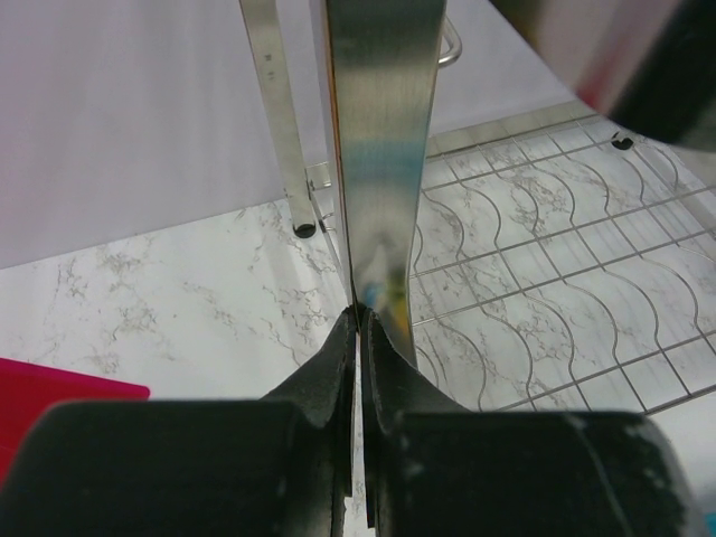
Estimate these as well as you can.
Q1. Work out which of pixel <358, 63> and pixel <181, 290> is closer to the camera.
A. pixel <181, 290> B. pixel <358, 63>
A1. B

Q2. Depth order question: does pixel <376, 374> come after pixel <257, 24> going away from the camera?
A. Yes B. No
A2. B

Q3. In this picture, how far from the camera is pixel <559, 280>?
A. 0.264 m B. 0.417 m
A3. B

